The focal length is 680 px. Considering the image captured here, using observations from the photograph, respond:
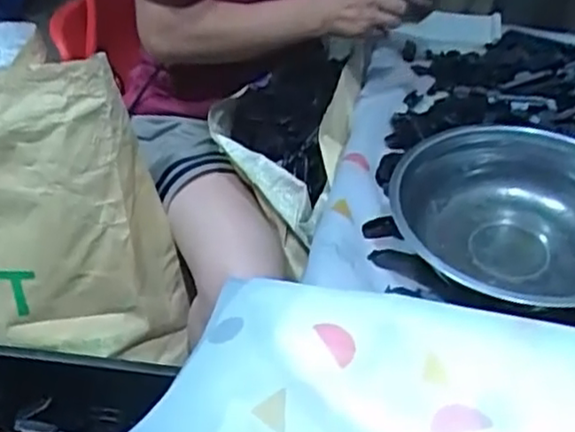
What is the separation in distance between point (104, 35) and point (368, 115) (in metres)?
0.394

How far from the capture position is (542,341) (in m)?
0.462

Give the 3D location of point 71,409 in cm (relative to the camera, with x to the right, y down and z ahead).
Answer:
(-27.0, 24.2, 83.5)

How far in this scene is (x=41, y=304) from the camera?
805 mm

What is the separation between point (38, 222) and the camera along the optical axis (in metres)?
0.758

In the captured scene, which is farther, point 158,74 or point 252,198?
point 158,74

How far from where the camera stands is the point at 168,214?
84.7 centimetres

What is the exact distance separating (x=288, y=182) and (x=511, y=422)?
0.405 m

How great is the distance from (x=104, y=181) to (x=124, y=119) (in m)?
0.073

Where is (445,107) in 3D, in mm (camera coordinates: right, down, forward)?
(191, -132, 849)

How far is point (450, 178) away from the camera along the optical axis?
24.55 inches

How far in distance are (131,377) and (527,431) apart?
1.737ft

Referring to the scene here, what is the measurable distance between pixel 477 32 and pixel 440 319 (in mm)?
724

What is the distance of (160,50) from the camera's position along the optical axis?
0.845 metres

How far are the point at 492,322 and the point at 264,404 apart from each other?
0.175 metres

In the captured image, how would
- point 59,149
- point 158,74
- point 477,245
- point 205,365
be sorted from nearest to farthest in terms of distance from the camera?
point 205,365
point 477,245
point 59,149
point 158,74

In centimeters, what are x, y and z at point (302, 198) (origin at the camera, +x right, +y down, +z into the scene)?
(1.6, -2.0, 76.7)

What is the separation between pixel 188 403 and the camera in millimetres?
424

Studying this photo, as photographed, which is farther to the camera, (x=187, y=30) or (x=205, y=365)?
(x=187, y=30)

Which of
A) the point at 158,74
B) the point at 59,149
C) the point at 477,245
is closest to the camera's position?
the point at 477,245

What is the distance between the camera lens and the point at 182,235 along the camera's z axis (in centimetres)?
85.2

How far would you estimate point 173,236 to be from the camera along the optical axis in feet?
2.807

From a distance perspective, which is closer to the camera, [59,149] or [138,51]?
[59,149]
